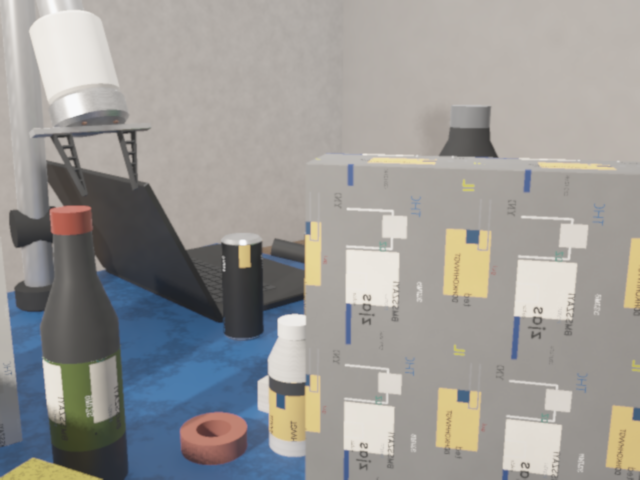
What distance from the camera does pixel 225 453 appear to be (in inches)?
23.27

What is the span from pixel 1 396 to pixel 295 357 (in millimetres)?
270

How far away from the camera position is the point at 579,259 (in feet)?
1.138

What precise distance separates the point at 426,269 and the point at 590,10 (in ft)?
10.049

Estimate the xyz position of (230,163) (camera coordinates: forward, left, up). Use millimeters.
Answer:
(3859, 514, 440)

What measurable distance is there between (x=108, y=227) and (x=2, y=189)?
93.21 inches

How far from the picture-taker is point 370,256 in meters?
0.372

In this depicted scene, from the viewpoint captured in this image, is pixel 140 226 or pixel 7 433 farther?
pixel 140 226

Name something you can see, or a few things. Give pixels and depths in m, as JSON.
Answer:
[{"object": "can", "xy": [242, 286], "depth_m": 0.851}]

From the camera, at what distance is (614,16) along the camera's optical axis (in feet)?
9.608

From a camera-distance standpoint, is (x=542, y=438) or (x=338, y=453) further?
(x=338, y=453)

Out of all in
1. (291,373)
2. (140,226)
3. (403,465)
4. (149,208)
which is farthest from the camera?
(140,226)

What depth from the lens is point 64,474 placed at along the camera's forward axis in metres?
0.507

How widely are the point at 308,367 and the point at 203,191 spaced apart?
3460mm

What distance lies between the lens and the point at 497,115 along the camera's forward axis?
3454 mm

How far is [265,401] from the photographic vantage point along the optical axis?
682 millimetres

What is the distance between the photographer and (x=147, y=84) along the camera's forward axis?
344.9 centimetres

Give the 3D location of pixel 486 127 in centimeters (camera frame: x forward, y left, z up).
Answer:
(50.2, -12.5, 8.4)
